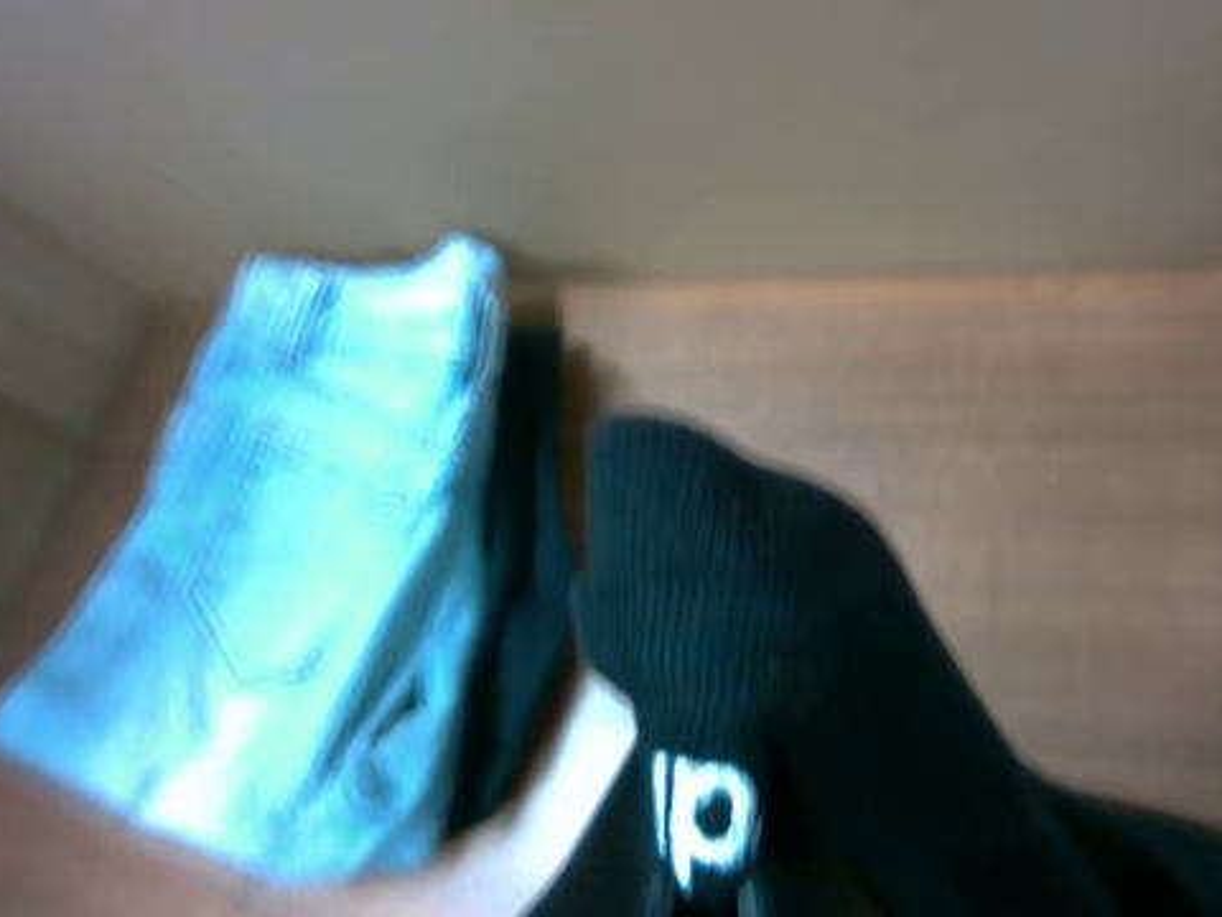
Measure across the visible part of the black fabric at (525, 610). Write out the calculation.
Real size ≈ 24.5 cm
Edge pixels: (502, 804), (560, 336)
Size in pixels = √((560 − 502)² + (804 − 336)²) = 472 px
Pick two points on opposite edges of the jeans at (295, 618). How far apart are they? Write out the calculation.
Real size ≈ 33.5 cm
Edge pixels: (181, 840), (487, 247)
Size in pixels = √((487 − 181)² + (840 − 247)²) = 667 px
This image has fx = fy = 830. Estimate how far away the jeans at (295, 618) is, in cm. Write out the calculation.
Distance = focal length × real size / size in pixels = 830 × 33.5 / 667 = 41.7 cm
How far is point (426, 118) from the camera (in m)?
0.38
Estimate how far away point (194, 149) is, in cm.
43.5
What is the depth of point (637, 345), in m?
0.47
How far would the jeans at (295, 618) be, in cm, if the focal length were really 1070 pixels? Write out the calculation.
Distance = focal length × real size / size in pixels = 1070 × 33.5 / 667 = 53.7 cm
